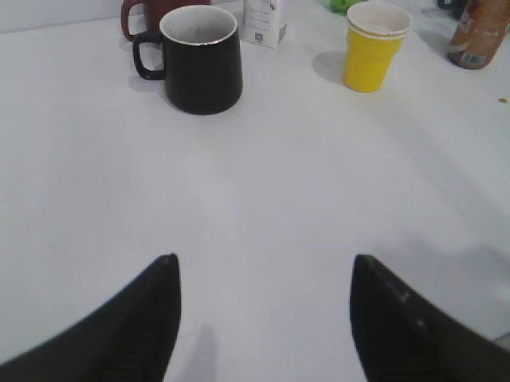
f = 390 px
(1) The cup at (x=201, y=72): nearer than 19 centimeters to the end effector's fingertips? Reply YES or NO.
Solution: NO
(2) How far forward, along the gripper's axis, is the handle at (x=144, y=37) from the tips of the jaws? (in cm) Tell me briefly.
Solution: About 33.9 centimeters.
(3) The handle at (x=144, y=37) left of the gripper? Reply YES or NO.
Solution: YES
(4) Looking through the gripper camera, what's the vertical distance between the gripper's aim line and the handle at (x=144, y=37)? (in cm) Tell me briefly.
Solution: Target offset 6.1 centimeters up.
